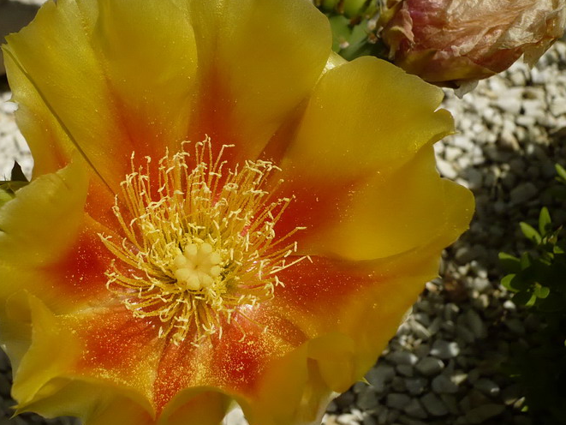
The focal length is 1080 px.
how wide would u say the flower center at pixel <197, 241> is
32 mm
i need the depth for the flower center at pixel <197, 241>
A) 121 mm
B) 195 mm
B) 195 mm
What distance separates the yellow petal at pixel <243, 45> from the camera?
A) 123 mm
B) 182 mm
B) 182 mm
